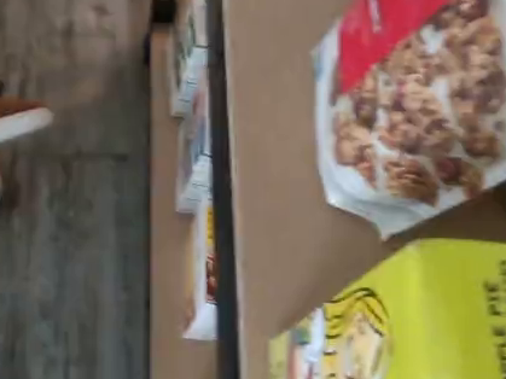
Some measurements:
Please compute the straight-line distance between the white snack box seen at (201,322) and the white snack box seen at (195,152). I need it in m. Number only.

0.210

